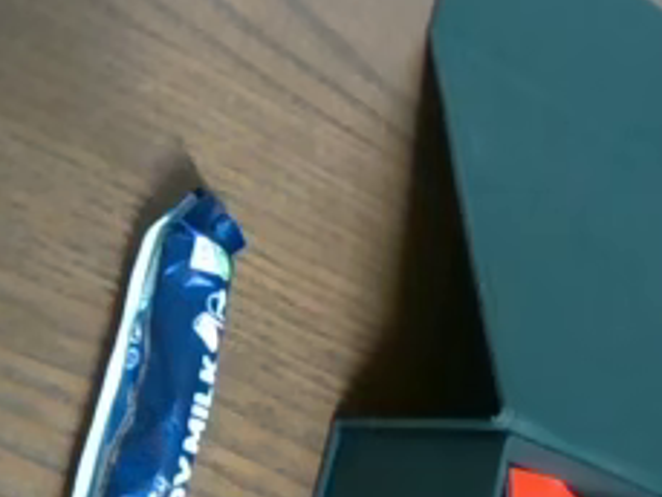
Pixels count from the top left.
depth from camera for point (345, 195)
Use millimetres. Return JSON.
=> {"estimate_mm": 369}
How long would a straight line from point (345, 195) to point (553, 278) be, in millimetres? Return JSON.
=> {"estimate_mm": 79}
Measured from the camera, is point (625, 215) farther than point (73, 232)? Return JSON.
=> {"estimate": true}
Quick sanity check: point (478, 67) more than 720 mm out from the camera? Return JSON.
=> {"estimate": false}
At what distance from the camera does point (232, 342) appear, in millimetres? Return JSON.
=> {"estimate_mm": 331}
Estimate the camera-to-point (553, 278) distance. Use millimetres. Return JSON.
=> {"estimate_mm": 350}
